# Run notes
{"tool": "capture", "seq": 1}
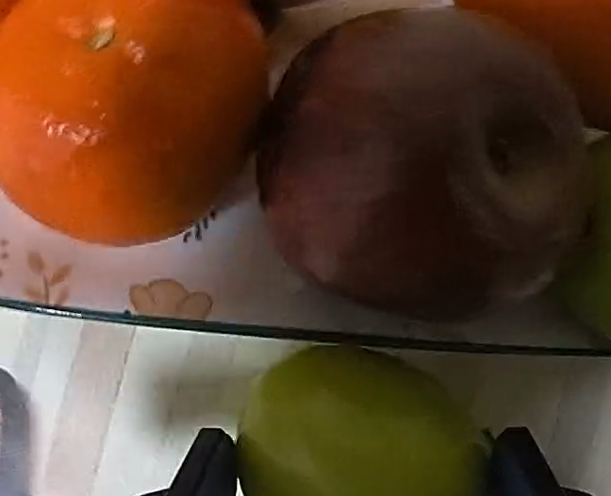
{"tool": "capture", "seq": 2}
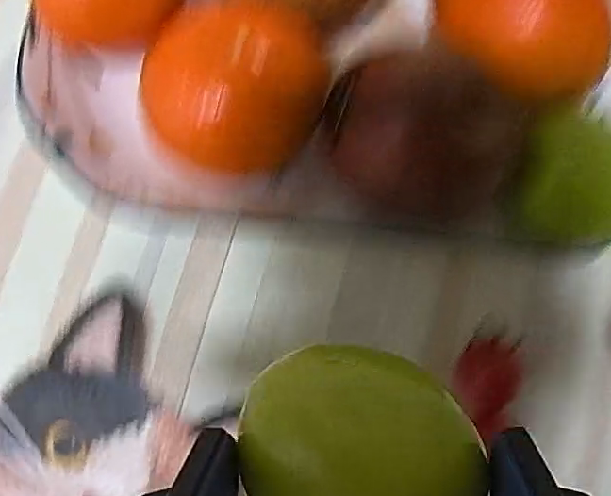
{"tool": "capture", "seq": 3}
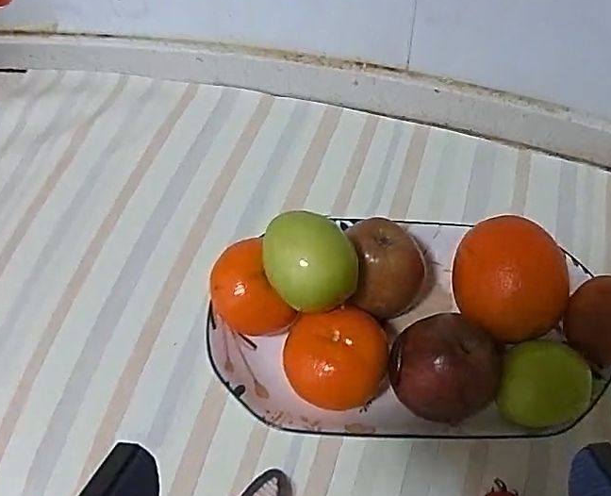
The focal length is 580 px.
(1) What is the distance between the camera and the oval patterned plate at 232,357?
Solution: approximately 371 mm
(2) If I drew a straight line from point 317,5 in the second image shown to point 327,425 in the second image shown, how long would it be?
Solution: approximately 148 mm
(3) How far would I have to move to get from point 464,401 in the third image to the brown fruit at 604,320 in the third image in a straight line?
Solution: approximately 102 mm
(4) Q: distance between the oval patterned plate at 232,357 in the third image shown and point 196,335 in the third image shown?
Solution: approximately 45 mm
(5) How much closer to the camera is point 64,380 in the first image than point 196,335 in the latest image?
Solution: 261 mm
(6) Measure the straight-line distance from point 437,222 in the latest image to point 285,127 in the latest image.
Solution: approximately 163 mm
